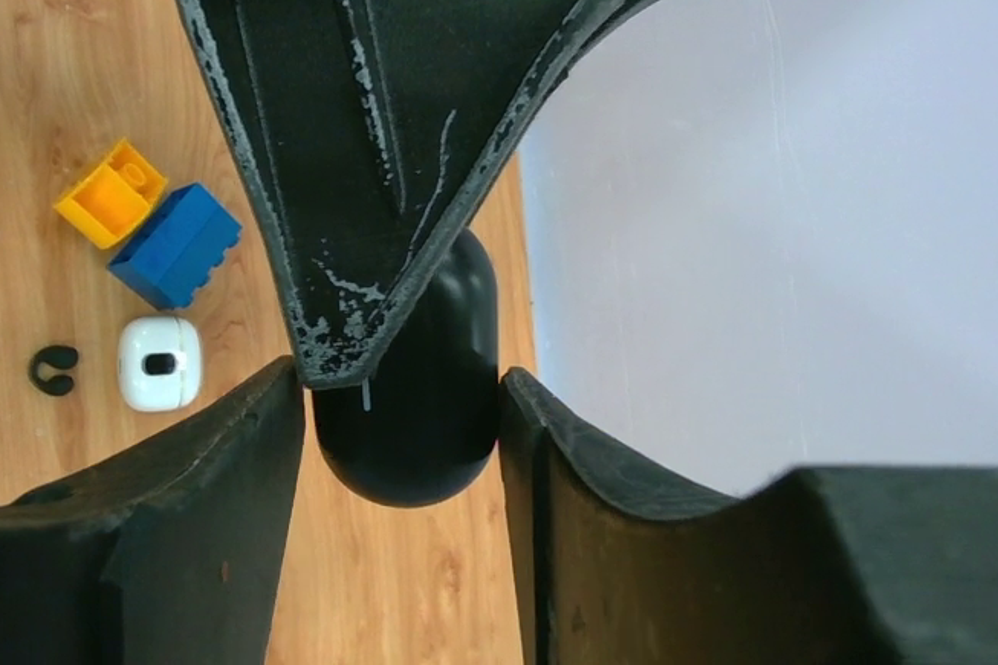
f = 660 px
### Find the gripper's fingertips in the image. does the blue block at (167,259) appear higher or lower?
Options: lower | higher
higher

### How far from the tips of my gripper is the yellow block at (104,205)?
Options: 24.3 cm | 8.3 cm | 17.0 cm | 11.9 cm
24.3 cm

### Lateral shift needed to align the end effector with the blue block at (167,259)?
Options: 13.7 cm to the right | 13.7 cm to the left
13.7 cm to the left

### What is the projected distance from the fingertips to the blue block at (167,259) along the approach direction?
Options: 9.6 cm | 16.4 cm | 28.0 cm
16.4 cm

